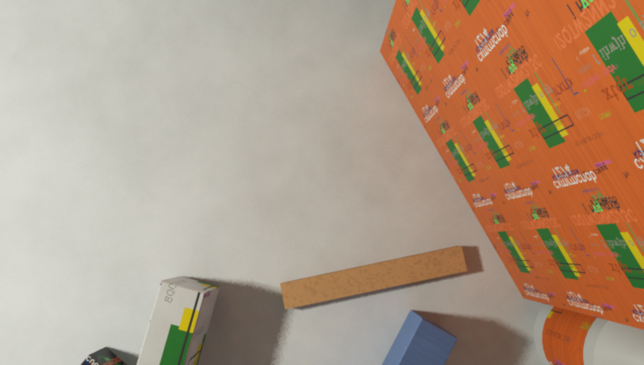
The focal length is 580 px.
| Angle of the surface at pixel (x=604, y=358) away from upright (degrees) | 36 |
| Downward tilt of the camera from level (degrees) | 84 |
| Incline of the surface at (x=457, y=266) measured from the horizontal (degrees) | 0 |
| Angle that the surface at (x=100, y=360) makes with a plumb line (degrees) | 1 |
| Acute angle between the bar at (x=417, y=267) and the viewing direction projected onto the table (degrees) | 75 |
